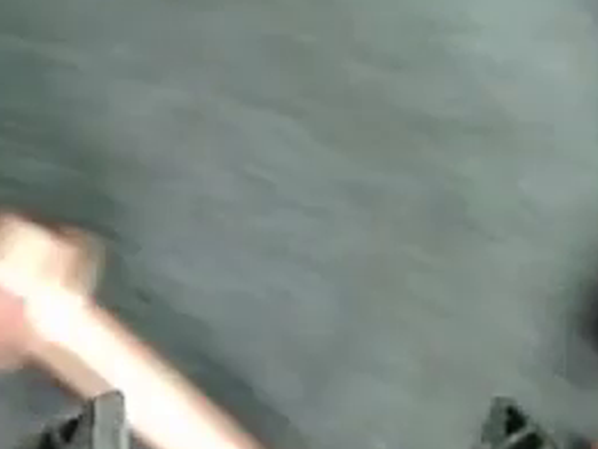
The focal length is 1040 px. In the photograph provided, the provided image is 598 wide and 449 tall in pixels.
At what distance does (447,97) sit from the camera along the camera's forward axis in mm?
127

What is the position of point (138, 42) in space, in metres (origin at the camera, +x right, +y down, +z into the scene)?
(-0.018, -0.021, 0.118)

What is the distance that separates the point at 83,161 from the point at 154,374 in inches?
1.15

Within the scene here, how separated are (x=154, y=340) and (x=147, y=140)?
27 mm

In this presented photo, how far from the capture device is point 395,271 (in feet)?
0.44

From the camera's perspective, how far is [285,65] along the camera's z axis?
0.12m

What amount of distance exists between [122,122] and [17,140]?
0.01m

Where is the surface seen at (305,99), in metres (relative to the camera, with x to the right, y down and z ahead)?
(0.001, -0.015, 0.124)

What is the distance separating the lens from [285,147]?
12.6cm

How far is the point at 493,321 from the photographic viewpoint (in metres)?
0.14

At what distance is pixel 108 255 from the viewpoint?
0.13 m

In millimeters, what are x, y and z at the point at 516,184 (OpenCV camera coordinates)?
(27, -5, 133)

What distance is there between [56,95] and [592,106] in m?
0.06

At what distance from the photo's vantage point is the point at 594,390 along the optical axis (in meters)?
0.15

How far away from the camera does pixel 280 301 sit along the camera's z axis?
5.25 inches

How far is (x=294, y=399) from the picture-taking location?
0.14 meters

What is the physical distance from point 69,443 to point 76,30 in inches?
1.85

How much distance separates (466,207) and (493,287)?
0.01 meters
